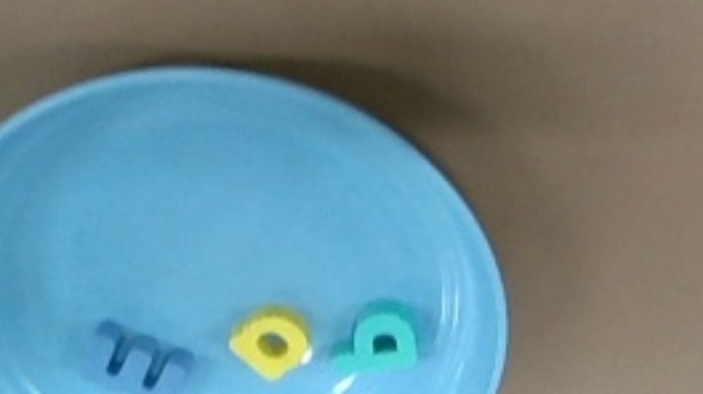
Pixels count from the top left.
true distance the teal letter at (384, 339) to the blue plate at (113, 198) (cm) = 10.8
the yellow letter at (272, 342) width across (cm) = 2.5
